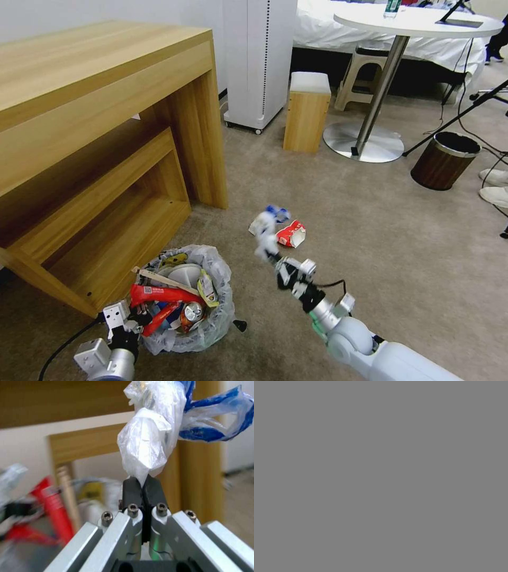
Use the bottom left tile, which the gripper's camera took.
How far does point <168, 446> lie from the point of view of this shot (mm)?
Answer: approx. 133 mm
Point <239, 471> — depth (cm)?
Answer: approx. 137.6 cm
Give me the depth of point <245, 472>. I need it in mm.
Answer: approx. 1394 mm
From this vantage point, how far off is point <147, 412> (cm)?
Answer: approx. 13.2 cm
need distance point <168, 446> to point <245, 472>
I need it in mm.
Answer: approx. 1769 mm
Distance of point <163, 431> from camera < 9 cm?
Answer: no
